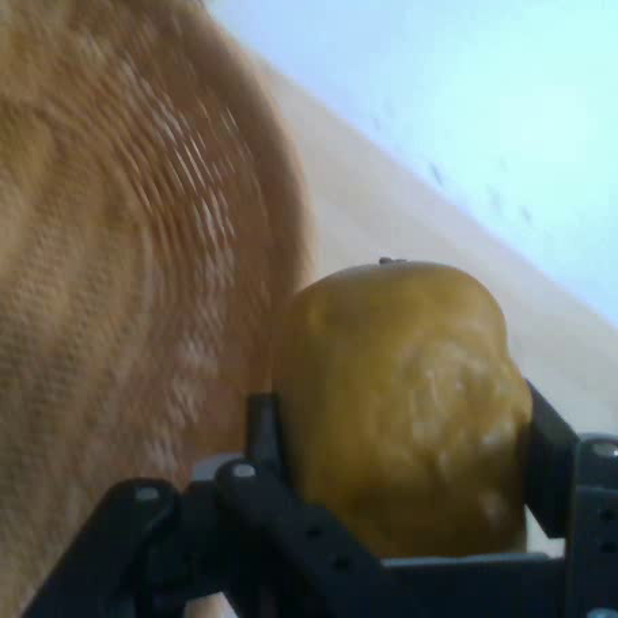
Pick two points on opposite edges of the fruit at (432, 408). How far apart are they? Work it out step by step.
Real size ≈ 4.8 cm
Edges: (281, 408), (531, 408)
Size in pixels = 531 - 281 = 250 px
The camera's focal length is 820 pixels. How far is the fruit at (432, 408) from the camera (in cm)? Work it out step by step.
Distance = focal length × real size / size in pixels = 820 × 4.8 / 250 = 15.7 cm
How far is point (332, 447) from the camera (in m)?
0.152
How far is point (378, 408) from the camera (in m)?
0.151
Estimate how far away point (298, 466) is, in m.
0.158
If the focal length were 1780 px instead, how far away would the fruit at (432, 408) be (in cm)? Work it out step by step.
Distance = focal length × real size / size in pixels = 1780 × 4.8 / 250 = 34.2 cm
